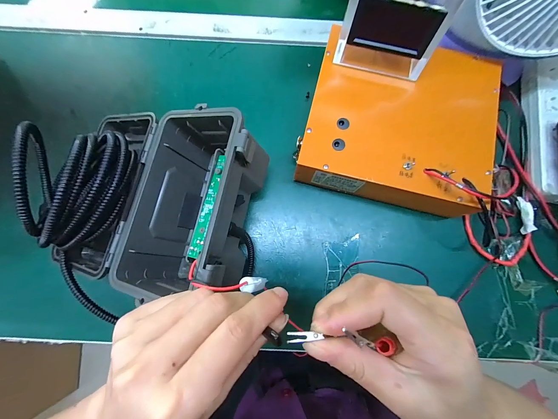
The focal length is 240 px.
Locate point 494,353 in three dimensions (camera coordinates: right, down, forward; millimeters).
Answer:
(241, 161, 271)

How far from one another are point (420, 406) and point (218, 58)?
408 millimetres

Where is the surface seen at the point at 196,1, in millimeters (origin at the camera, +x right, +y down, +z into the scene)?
(-350, -878, 1029)

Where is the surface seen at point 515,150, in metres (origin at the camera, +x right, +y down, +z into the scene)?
(0.306, -0.076, 0.315)

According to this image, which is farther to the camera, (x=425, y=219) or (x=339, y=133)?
(x=425, y=219)

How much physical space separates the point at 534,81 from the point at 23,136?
1.844 ft

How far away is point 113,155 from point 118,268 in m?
0.102

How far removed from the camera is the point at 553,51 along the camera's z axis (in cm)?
25.4

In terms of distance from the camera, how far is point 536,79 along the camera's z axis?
1.043 feet

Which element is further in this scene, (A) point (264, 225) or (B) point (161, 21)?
(B) point (161, 21)

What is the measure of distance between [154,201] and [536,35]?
1.381ft

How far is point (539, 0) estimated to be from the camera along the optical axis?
0.727 ft

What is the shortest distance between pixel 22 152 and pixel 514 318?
1.651ft

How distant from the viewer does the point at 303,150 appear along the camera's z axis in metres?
0.256

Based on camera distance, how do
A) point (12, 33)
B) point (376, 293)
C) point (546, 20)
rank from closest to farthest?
point (376, 293) → point (546, 20) → point (12, 33)

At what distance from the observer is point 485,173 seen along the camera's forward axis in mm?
256

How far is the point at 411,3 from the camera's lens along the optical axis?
216 mm

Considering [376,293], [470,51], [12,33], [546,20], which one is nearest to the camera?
[376,293]

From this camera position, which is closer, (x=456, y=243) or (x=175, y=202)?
(x=175, y=202)

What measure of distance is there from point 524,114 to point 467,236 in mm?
181

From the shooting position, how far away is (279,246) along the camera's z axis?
0.297m

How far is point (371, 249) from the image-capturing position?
11.71 inches

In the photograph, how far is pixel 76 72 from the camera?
0.346 m
